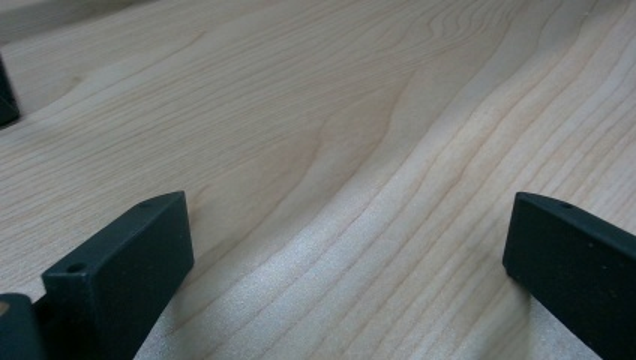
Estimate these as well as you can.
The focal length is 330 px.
What is the distance between the camera and the spot at pixel (392, 53)? Measure in cm. A rough figure will do. Just the number.

17

Range to the spot at pixel (320, 246)? Measure in cm. A rough figure will do. Just the number.

10

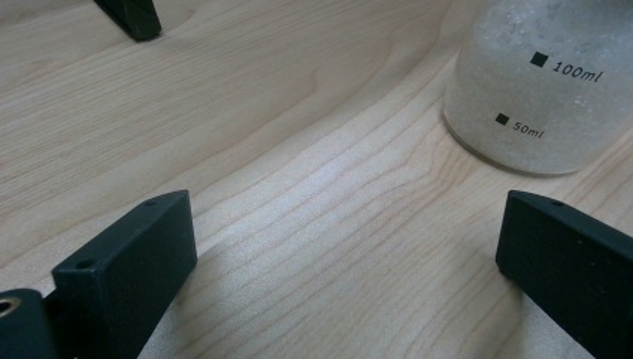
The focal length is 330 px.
What is the distance between the camera and the spot at pixel (23, 86)? Measure in cm. A rough figure will do. Just the number.

16

Range to the spot at pixel (403, 120)? Measure in cm. A rough figure will do. Just the number.

14

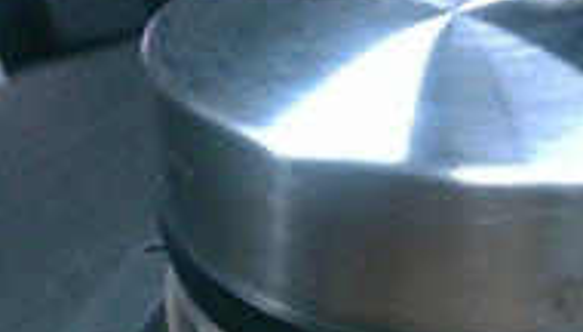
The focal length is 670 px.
What is the distance between the camera and the spot at pixel (93, 75)? Measure in cm. A rough figure will do. Just the number.

236

Range to the spot at pixel (72, 13)? Measure in cm. A rough figure will do. Just the number.

231

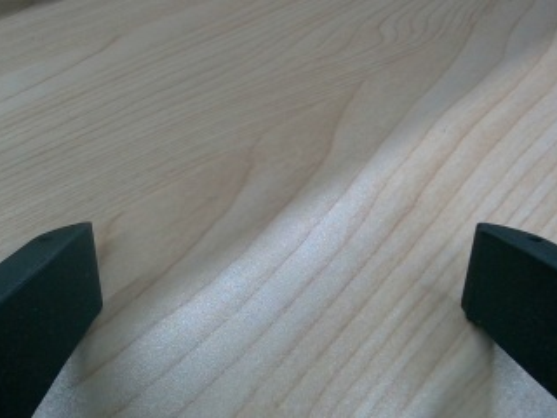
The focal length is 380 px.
What is the distance between the camera and the spot at pixel (244, 349)? Measure in cm. A rough figure will do. Just the number.

9

Range to the spot at pixel (108, 394)? Measure in cm. A rough figure will do. Just the number.

8

